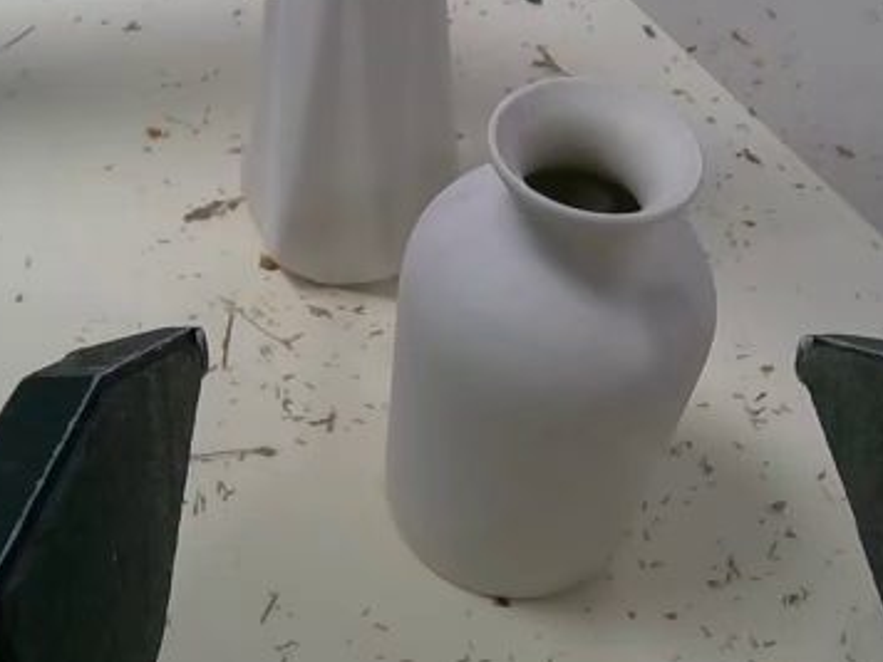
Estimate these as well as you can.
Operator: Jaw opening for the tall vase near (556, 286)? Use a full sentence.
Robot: Measured across, the tall vase near (556, 286) comes to 70 mm.
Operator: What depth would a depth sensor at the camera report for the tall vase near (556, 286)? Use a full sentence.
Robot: Seen from the camera, the tall vase near (556, 286) lies at a depth of 201 mm.
